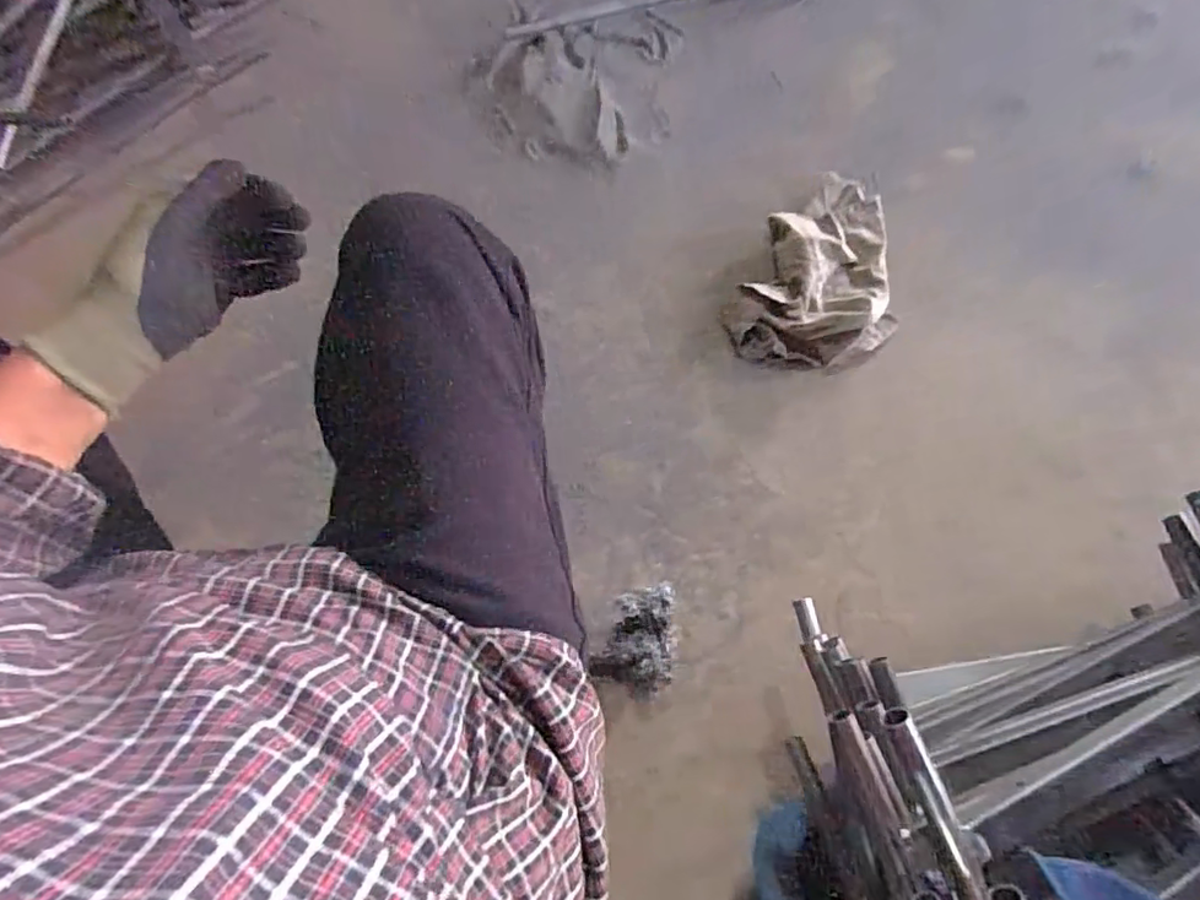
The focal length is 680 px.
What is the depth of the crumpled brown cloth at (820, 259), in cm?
98.2
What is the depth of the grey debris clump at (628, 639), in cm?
80.3
